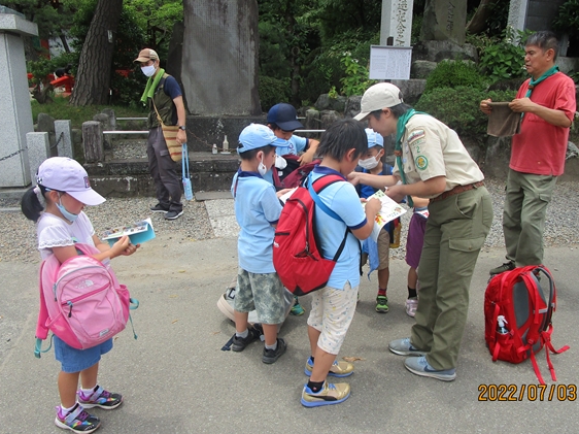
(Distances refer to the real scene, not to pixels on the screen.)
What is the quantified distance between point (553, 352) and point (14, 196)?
20.8 ft

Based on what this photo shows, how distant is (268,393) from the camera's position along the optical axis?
8.82 ft

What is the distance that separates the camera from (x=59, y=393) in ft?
8.10

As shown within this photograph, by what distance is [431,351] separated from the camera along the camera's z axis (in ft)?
9.32

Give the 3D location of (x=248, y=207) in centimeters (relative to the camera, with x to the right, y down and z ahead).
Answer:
(-24, -5, 277)

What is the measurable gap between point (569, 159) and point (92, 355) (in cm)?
782

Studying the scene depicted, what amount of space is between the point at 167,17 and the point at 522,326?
49.1ft

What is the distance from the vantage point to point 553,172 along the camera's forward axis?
3.69 meters

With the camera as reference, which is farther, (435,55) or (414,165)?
(435,55)

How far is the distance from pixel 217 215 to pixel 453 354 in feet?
11.8

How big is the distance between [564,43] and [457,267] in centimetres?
1062

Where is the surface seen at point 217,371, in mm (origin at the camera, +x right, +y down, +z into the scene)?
(-431, 931, 2876)

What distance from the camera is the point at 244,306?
3001mm

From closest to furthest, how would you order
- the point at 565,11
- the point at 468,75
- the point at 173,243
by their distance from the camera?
the point at 173,243 → the point at 468,75 → the point at 565,11

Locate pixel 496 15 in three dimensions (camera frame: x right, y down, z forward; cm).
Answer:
(536, -521, 1232)

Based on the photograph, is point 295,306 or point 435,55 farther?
point 435,55

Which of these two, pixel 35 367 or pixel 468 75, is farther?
pixel 468 75

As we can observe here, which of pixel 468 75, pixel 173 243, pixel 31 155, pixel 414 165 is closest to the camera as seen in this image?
pixel 414 165

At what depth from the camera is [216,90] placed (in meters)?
7.80

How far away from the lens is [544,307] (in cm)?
288

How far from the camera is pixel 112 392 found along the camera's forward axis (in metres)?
2.68

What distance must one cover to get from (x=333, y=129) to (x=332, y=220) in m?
0.45

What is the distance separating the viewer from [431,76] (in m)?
9.06
